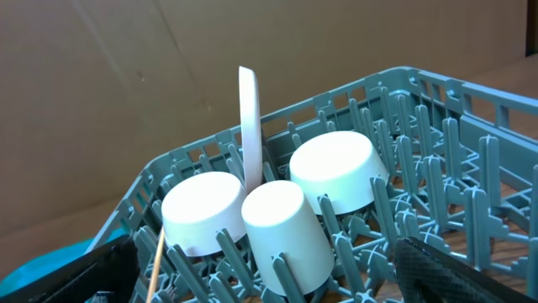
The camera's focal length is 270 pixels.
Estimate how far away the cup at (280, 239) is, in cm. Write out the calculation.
True size ≈ 6.2 cm
Edge pixels: (252, 251), (320, 225)
Size in pixels = √((320 − 252)² + (251 − 225)²) = 73 px
Depth = focal length × true size / size in pixels = 270 × 6.2 / 73 = 22.9 cm
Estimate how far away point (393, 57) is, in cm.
54.8
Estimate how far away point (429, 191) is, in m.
0.262
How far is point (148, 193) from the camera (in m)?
0.455
